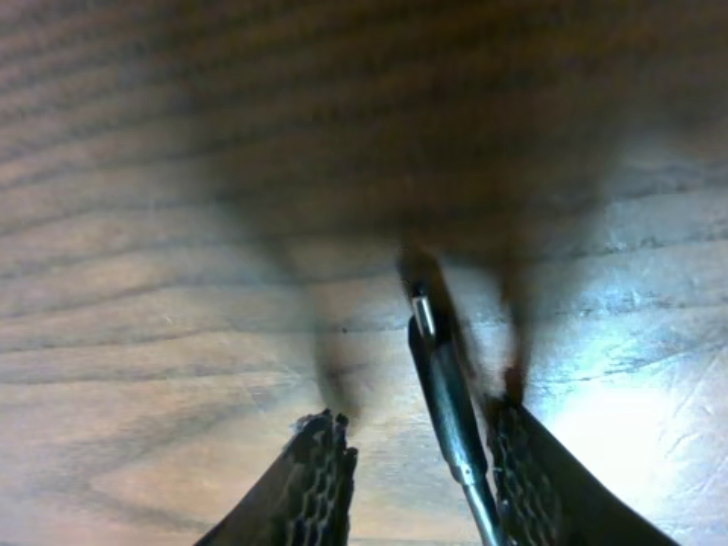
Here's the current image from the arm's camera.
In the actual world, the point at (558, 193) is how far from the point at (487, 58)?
2.0 cm.
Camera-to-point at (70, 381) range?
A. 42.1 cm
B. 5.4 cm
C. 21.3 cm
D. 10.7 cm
D. 10.7 cm
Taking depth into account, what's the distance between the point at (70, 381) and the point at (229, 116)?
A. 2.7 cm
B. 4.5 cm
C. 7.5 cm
C. 7.5 cm
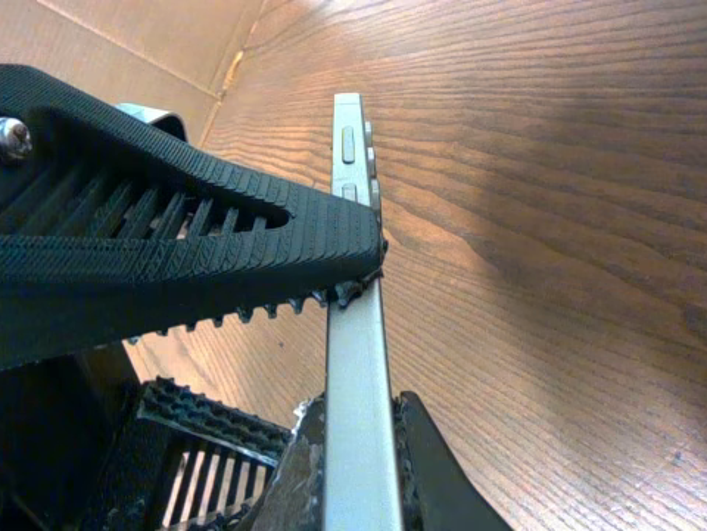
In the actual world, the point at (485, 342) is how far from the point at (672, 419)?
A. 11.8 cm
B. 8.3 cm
B. 8.3 cm
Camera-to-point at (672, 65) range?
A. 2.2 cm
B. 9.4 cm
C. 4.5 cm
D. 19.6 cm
D. 19.6 cm
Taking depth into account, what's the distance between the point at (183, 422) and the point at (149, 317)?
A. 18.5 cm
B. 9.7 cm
B. 9.7 cm
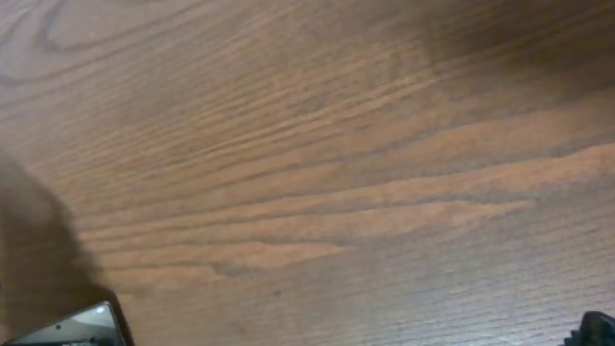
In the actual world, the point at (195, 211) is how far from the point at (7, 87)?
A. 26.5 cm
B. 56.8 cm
A. 26.5 cm
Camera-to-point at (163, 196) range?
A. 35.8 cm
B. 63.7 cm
A. 35.8 cm
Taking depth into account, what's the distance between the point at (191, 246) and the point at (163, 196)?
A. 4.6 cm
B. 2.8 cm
A. 4.6 cm
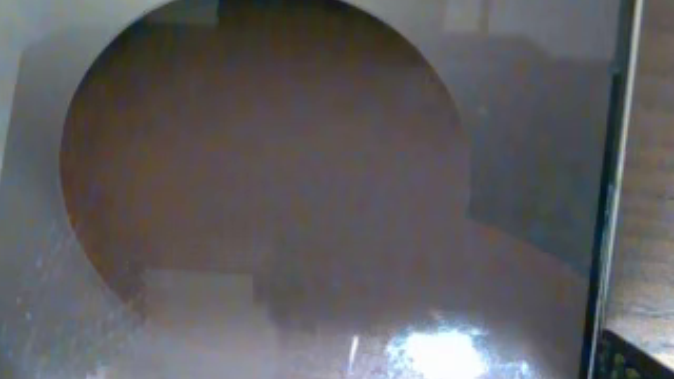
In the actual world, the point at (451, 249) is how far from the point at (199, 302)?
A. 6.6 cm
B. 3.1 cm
B. 3.1 cm
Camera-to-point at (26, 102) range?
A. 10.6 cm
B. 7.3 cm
B. 7.3 cm
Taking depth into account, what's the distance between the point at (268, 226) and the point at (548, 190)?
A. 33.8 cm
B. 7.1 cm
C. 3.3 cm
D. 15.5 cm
C. 3.3 cm
